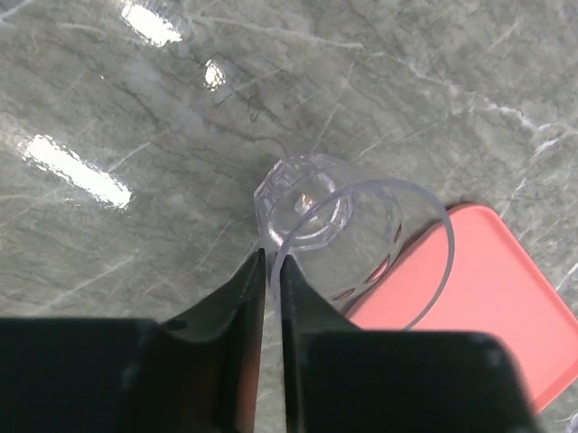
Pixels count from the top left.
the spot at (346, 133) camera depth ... 0.217 metres
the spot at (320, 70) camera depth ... 0.199 metres
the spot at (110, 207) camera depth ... 0.195 metres
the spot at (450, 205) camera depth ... 0.262 metres
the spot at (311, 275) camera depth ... 0.243 metres
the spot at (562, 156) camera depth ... 0.275 metres
